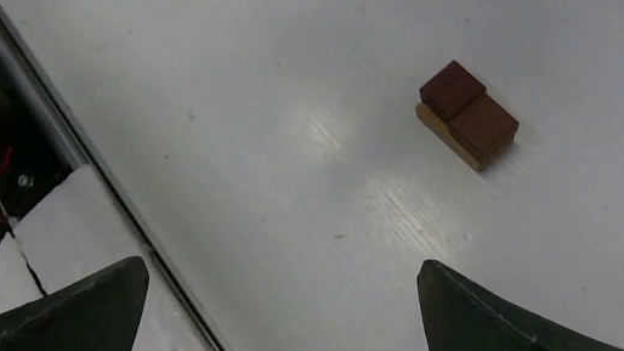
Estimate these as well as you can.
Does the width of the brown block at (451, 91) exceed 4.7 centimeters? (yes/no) No
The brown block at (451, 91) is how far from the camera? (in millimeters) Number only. 299
